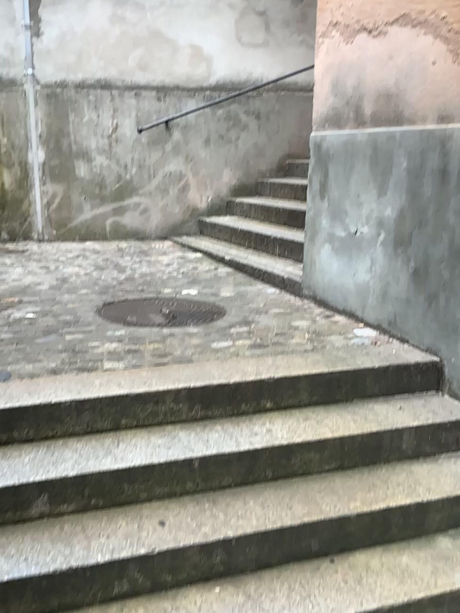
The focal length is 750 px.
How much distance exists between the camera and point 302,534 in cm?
257

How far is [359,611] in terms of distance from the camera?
7.64 feet

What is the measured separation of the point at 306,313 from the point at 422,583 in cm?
203

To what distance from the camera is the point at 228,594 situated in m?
2.40

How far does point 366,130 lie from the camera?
12.5ft

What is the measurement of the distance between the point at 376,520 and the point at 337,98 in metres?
2.31

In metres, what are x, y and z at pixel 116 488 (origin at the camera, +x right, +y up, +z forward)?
(-0.40, -0.64, 2.60)

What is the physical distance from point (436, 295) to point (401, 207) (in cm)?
47

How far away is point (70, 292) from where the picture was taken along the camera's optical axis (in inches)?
185

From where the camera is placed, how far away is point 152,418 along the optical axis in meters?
2.90

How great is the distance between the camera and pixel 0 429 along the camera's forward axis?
8.91 feet

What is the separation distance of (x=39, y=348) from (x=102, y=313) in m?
0.73

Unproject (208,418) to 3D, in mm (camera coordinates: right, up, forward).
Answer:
(-87, -445, 2957)

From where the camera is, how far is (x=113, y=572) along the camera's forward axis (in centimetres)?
228

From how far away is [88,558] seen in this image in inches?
90.0

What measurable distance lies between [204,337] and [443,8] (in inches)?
71.2

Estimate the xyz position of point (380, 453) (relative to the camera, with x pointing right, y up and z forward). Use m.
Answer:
(0.60, -0.59, 3.00)
